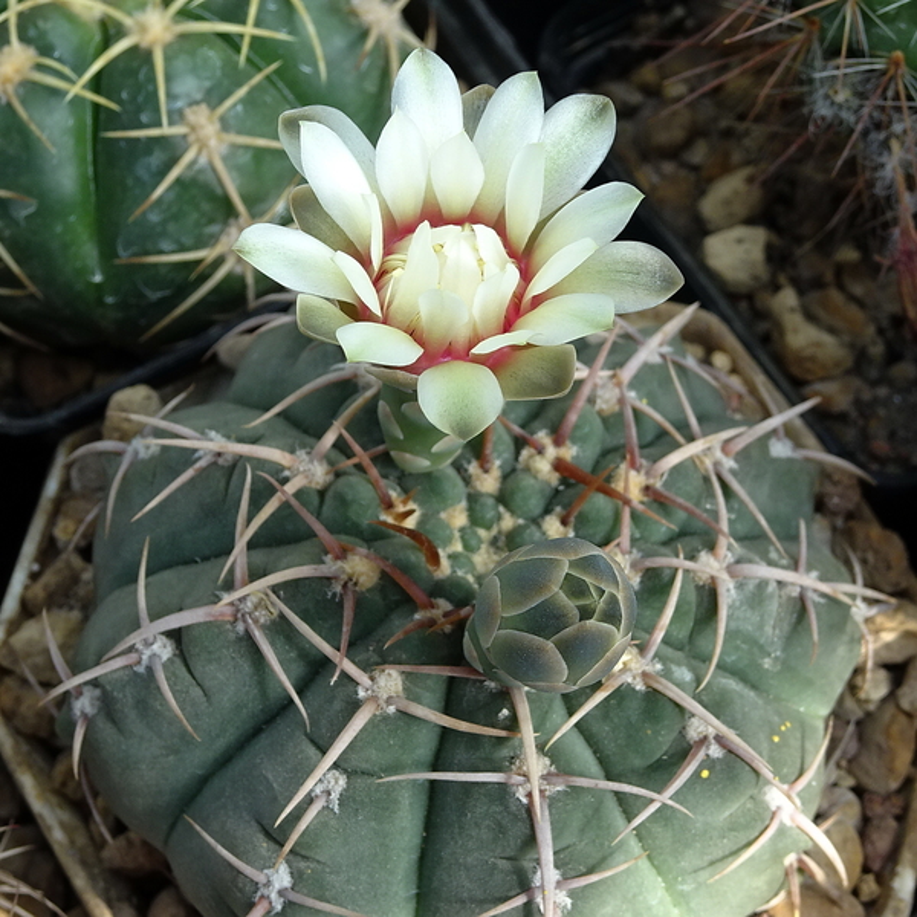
### 3 centimetres: is the white cactus flower at (459, 239) wider than that? Format: JSON
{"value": true}

### Grasp planning: width of the closed flower bud at (552, 616) (centimetres)? Format: JSON
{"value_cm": 1.7}

### i need the depth for the flower petal at (506, 135)
Measure in centimetres. Format: JSON
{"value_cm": 15.4}

